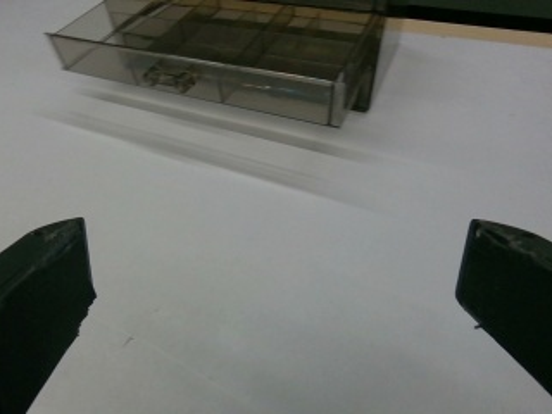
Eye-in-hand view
Of the surface at <475, 395> and the surface at <252, 128>, which one is farther from the camera? Reply in plain English.
The surface at <252, 128>, it's more distant.
Find the real distance, not the image one, between the surface at <99, 325> and the surface at <252, 128>. Reply in plain English.
Just about 6.7 in.
Seen from the camera, which is farther off, the surface at <181, 47> or the surface at <463, 42>? Reply in plain English.
That would be the surface at <463, 42>.
Is the surface at <437, 123> nearer to the camera than the surface at <188, 76>, or the other way round? Reply in plain English.
It's the surface at <188, 76>.
